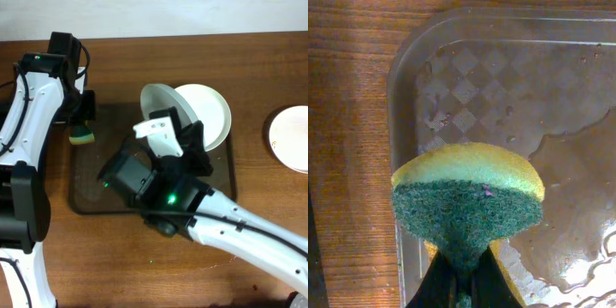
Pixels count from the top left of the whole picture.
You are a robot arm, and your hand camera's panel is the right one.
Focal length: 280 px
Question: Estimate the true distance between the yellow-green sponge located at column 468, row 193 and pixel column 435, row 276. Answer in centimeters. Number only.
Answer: 2.2

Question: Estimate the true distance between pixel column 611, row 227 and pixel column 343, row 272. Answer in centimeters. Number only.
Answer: 20.5

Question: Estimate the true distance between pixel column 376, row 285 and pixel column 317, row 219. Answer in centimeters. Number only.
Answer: 6.9

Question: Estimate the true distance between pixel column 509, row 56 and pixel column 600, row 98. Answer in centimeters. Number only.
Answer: 6.5

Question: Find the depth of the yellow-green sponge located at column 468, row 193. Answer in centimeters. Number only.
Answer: 7.3

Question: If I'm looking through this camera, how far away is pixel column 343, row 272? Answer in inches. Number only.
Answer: 8.4

